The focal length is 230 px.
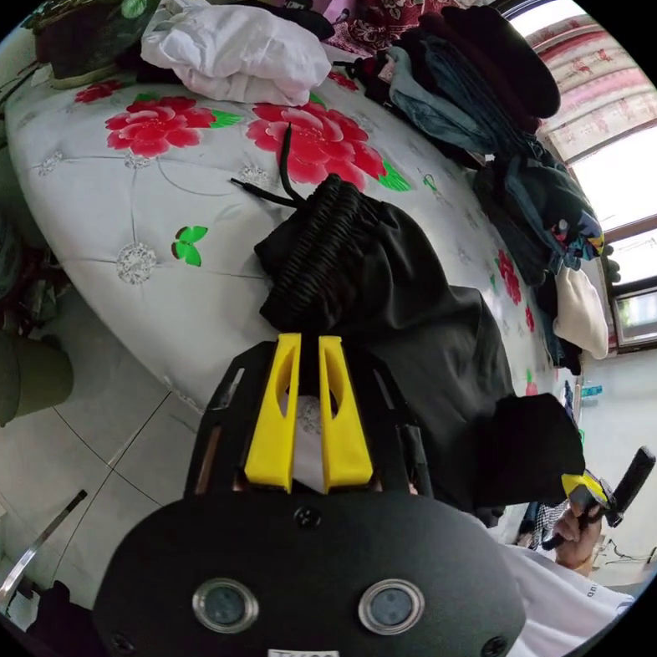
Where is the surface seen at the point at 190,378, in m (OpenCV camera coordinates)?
(-0.103, 0.037, 0.154)

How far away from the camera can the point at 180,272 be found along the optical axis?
0.497 feet

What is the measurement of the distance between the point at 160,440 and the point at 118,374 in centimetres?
30.7

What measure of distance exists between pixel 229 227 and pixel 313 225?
7.3 cm

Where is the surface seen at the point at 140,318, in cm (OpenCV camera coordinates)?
(-13.6, -0.8, 13.8)

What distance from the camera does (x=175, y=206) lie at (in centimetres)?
15.5

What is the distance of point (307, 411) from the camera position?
0.593ft

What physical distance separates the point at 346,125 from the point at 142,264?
0.342 metres

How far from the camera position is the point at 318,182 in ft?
0.766

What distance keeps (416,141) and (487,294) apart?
1.127 feet

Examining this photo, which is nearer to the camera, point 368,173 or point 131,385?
point 368,173

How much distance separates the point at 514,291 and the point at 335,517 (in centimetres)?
65.9

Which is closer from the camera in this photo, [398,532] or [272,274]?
[398,532]

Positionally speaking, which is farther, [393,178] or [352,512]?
[393,178]

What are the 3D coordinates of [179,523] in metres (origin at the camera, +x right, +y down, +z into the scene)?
(-0.036, 0.048, 0.038)

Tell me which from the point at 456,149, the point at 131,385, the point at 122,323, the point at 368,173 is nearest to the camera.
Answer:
the point at 122,323

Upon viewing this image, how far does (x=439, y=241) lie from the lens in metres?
0.329

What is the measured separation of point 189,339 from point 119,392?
0.899m

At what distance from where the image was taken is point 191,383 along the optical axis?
0.155 meters

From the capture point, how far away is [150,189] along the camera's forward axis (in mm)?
145

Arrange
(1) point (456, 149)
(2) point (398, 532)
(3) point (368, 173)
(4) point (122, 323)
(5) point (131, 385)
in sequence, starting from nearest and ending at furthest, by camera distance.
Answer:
(2) point (398, 532), (4) point (122, 323), (3) point (368, 173), (1) point (456, 149), (5) point (131, 385)

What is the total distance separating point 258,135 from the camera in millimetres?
209

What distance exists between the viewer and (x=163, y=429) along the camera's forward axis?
0.721 m
